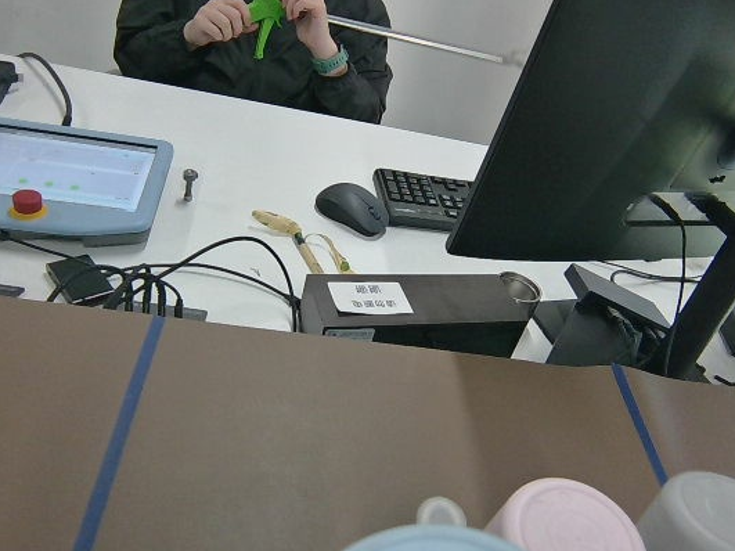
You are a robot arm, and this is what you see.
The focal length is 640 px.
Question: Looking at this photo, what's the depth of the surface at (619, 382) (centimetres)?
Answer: About 56.8cm.

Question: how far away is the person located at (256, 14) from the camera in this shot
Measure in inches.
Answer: Roughly 43.8in from the viewpoint.

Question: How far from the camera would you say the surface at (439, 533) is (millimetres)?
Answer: About 157mm.

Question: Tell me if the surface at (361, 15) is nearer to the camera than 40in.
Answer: no

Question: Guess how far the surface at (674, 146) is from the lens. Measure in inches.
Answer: Depth: 23.2in.

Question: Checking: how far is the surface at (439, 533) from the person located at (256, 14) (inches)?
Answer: roughly 43.6in

